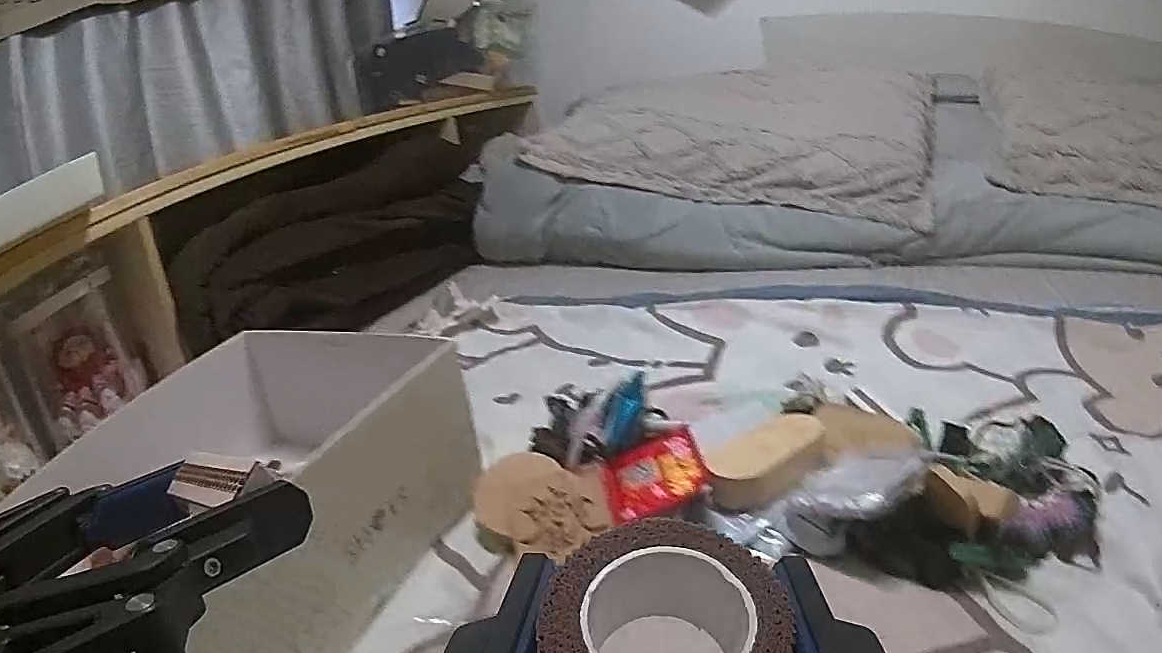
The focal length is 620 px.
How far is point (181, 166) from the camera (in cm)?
78.7
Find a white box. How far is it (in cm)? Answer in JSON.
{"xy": [318, 383], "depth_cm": 46.8}
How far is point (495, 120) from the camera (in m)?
1.26
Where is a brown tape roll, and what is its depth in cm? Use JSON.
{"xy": [646, 568], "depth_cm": 10.9}
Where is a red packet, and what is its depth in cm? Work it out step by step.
Location: (657, 474)
Opposite edges: (608, 496), (701, 458)
Apparent size = sqrt((701 - 608)**2 + (496 - 458)**2) = 100 px
Real size ~ 6.3 cm
Depth = focal length * real size / apparent size = 620 * 6.3 / 100 = 39.1 cm
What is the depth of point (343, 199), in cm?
75.3
